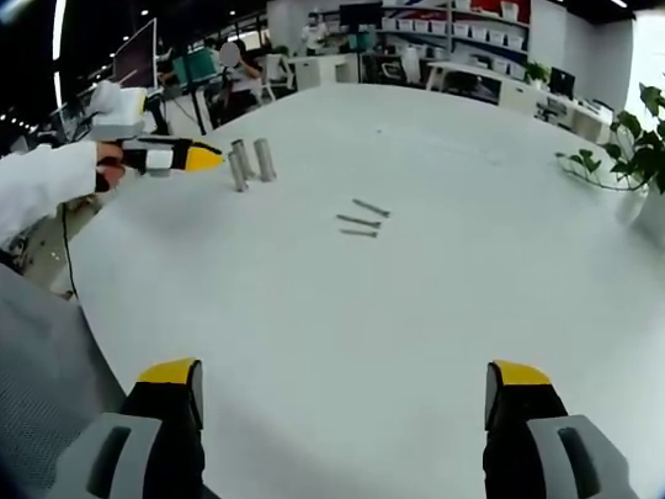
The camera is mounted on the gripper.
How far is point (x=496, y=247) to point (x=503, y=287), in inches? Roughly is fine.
About 2 in.
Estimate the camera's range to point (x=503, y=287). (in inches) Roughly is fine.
8 in, roughly.
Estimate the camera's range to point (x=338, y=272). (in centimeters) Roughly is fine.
It's 24 cm away.
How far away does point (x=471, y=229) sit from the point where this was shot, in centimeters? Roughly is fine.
It's about 27 cm away.
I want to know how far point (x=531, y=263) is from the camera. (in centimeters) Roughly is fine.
It's about 23 cm away.
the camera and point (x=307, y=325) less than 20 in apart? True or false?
true
